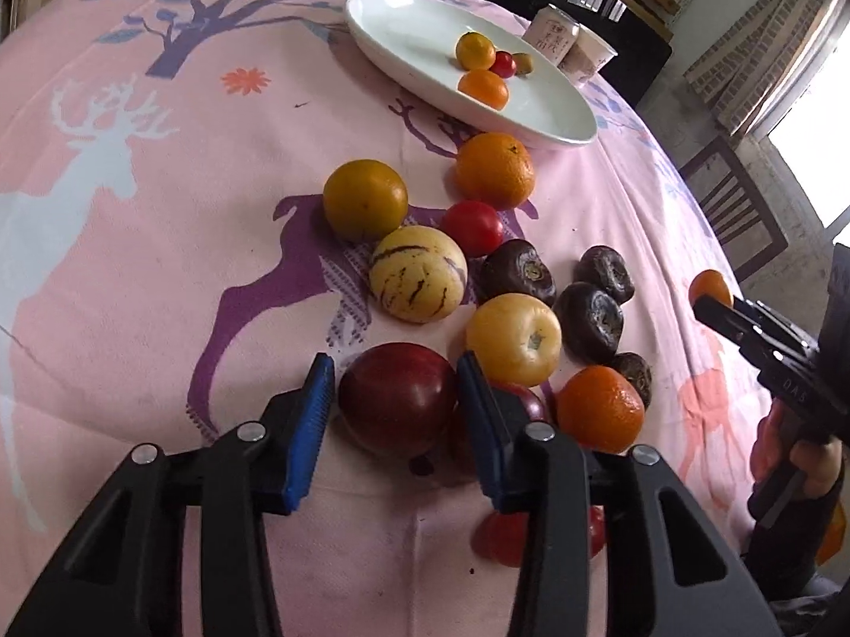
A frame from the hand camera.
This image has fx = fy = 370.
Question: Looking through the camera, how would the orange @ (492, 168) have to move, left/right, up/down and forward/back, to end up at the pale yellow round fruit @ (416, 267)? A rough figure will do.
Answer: 4 centimetres left, 5 centimetres down, 5 centimetres back

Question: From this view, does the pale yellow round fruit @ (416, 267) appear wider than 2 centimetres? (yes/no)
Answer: yes

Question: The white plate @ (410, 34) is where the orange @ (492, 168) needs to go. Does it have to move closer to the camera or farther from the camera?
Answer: farther

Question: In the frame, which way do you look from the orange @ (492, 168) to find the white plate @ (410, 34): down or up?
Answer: up

